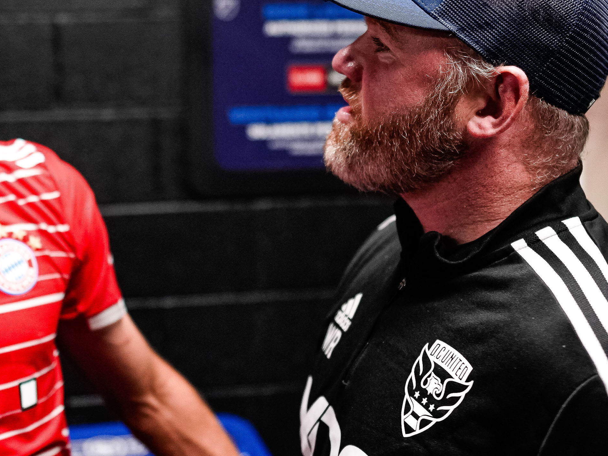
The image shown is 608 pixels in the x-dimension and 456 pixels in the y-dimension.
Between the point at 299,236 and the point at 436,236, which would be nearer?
the point at 436,236

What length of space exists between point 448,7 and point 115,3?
49.0 inches

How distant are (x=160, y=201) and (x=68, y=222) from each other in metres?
0.86

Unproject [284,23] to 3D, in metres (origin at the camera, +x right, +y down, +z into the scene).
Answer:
(-0.05, -0.47, 2.19)

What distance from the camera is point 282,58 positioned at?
2195 millimetres

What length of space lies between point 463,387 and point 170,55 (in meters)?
1.38

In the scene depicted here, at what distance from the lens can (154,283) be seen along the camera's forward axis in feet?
7.01

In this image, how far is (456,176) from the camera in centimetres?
102

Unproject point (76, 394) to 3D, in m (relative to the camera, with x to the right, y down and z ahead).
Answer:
(-0.51, 0.38, 2.07)

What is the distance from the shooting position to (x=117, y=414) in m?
1.37

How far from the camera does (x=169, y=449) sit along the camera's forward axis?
4.50 ft

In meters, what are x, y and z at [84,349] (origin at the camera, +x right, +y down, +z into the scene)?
(-0.32, 0.18, 1.35)

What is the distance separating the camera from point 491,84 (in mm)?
994

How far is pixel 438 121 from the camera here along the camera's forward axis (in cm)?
100

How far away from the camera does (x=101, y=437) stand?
6.23 ft

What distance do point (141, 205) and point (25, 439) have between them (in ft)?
3.33

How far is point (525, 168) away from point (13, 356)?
2.12ft

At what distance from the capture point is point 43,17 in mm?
2014

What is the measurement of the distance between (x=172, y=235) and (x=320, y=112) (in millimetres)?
447
